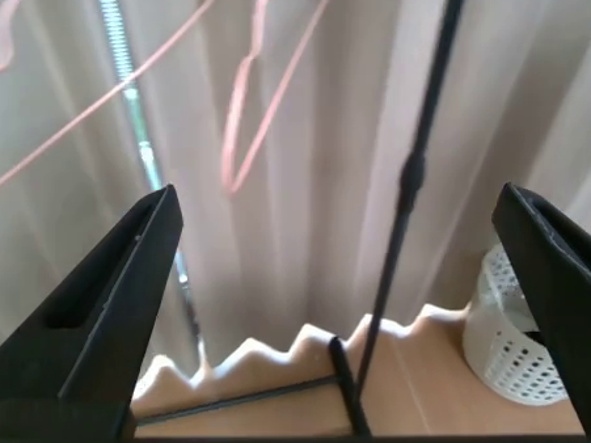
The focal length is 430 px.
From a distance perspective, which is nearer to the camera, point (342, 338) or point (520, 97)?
point (520, 97)

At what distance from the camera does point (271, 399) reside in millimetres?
1187

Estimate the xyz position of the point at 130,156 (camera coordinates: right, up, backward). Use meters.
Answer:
(-0.261, 0.103, -0.686)

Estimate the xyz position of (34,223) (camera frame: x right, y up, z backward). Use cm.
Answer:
(-45.0, -0.3, -75.3)

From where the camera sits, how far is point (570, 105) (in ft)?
2.67

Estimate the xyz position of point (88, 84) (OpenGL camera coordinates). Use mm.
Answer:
(-292, 194, -610)

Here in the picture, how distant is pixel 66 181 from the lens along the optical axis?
2.438 ft

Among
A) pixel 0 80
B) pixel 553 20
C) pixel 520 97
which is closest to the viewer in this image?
pixel 0 80

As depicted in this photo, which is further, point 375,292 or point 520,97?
point 375,292

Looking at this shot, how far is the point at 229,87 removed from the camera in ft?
2.26

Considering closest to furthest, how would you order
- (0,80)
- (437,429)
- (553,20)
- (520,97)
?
(0,80)
(553,20)
(520,97)
(437,429)

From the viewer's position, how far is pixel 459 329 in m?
1.35

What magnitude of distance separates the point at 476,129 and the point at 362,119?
0.24 metres

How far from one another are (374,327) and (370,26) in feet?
1.81

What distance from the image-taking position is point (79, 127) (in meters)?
0.69

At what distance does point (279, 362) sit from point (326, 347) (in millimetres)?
148

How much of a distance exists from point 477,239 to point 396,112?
0.55 m

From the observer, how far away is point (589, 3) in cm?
66.8

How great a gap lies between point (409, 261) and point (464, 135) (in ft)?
1.33

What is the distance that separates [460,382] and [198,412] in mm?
740

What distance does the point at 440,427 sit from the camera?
1.14 meters

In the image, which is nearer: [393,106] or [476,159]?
[393,106]

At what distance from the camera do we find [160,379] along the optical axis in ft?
4.03
